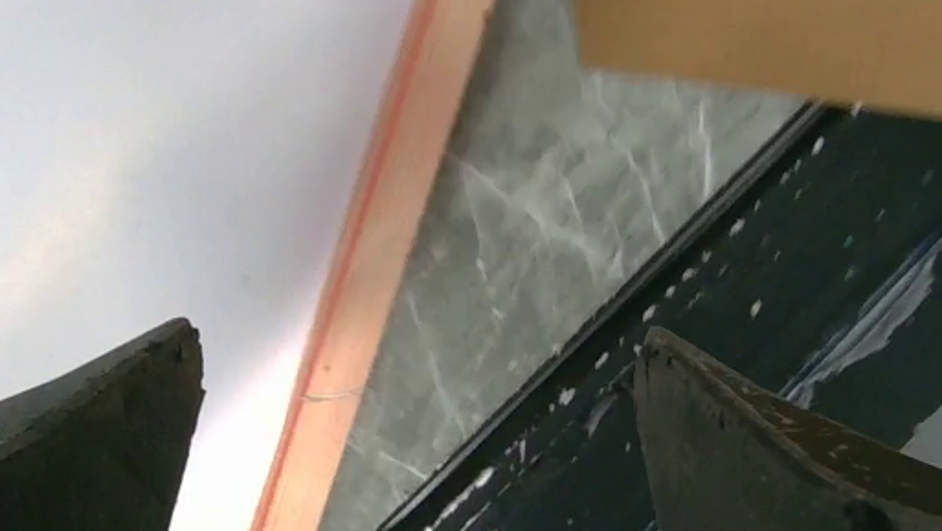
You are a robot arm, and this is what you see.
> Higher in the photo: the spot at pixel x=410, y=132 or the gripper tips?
The spot at pixel x=410, y=132 is higher in the photo.
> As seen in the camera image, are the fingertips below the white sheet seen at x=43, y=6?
Yes.
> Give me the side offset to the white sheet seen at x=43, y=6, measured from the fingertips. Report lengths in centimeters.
Roughly 10.2 centimeters to the left for the white sheet seen at x=43, y=6.
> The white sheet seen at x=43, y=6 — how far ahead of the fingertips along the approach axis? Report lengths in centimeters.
Roughly 9.7 centimeters.
